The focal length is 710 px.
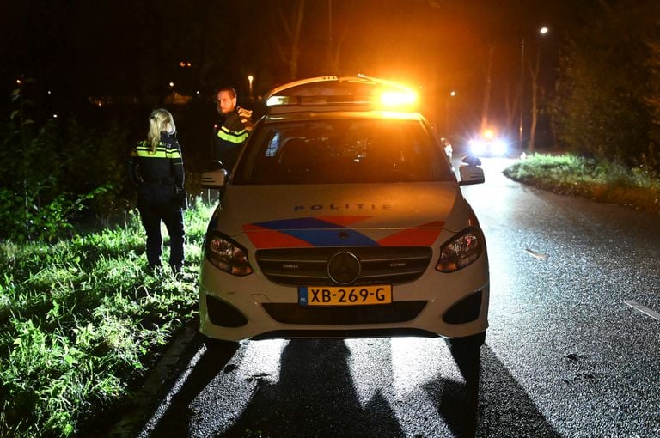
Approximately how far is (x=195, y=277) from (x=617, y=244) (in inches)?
239

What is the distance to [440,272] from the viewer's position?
14.5 feet

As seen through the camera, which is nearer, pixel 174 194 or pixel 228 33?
pixel 174 194

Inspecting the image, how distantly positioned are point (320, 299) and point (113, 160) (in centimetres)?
927

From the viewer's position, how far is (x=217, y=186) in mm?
5684

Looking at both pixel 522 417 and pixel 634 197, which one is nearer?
pixel 522 417

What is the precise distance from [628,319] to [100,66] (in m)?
35.6

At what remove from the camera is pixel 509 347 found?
525 centimetres

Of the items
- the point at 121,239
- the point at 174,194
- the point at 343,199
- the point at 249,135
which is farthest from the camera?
the point at 121,239

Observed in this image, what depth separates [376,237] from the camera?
4453 millimetres

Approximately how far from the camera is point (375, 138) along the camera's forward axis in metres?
6.02

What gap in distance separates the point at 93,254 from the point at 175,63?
3362 centimetres

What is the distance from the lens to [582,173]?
22.1 m

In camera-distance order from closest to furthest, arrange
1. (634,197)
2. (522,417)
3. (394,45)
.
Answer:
(522,417) → (634,197) → (394,45)

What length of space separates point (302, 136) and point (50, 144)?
4626 millimetres

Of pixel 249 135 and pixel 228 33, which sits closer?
pixel 249 135

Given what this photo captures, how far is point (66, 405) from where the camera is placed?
13.0 ft

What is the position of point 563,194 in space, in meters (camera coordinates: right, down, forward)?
(6.12, -0.64, 18.67)

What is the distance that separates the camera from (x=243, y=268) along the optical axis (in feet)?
14.7

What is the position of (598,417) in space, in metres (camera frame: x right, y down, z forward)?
(1.48, 1.09, 3.91)

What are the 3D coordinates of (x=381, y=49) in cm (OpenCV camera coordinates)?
(281, -932, 3909)

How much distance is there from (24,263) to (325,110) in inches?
153

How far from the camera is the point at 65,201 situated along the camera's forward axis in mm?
9039
